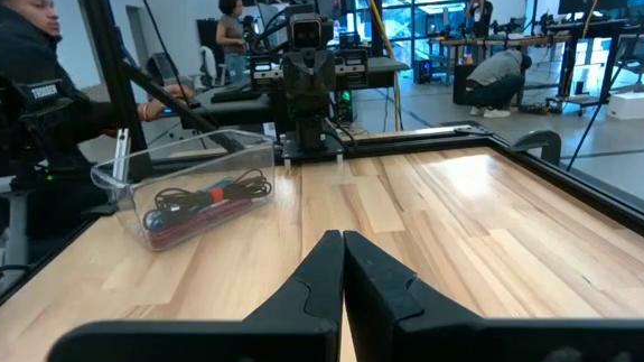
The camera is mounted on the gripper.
Find the distance between point column 73, row 150 and the camera.
Options: 162.0 centimeters | 78.8 centimeters
=> 78.8 centimeters
For point column 11, row 243 and point column 442, row 45, which is farther from the camera?
Options: point column 442, row 45 | point column 11, row 243
=> point column 442, row 45
How far back is point column 243, row 98 relative to point column 431, row 131, as seen by the camera?
Options: 34.5 centimeters | 73.9 centimeters
=> 34.5 centimeters
What's the distance to point column 546, row 186 from the camera position?
Options: 13.5 centimeters | 55.9 centimeters | 27.4 centimeters | 6.6 centimeters
=> 55.9 centimeters
Is point column 210, row 179 at less than 70 centimeters from the camera?
Options: Yes | No
=> Yes
